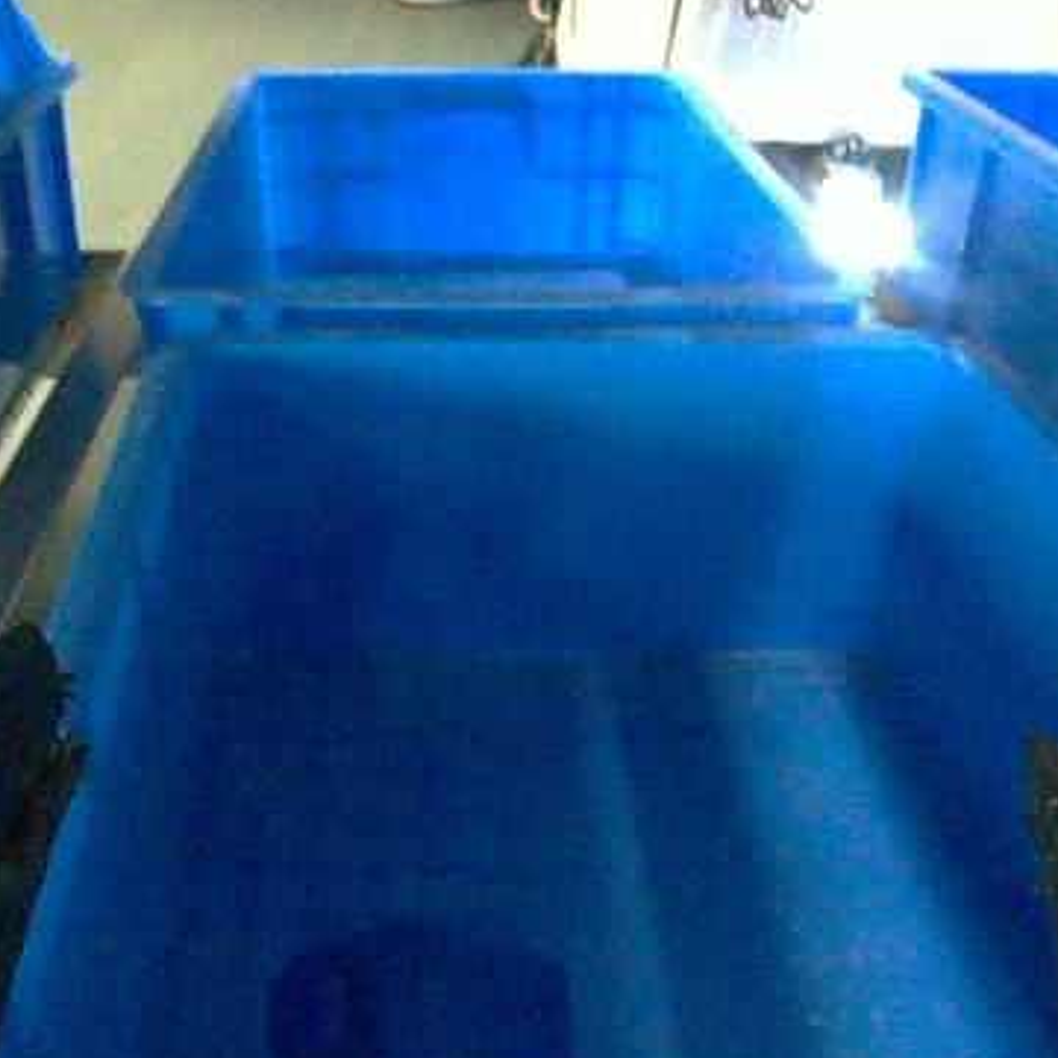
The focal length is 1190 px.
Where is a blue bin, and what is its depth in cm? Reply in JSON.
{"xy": [483, 154], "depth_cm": 88.5}
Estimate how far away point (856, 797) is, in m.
0.470
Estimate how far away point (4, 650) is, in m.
0.092
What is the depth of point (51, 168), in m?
0.820
